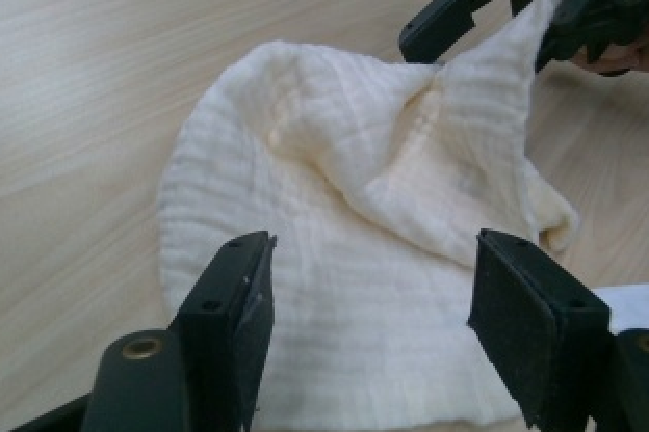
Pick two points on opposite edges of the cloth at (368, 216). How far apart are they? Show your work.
Real size ≈ 17.8 cm
Opposite edges: (162, 231), (566, 202)
Apparent size = √((566 - 162)² + (231 - 202)²) = 405 px
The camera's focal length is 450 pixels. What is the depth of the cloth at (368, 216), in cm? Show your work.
Distance from the camera = focal length × real size / apparent size = 450 × 17.8 / 405 = 19.8 cm
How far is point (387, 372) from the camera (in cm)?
16.3
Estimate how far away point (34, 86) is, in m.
0.21
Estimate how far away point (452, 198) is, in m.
0.20
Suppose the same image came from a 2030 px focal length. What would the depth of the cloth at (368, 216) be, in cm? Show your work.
Distance from the camera = focal length × real size / apparent size = 2030 × 17.8 / 405 = 89.2 cm
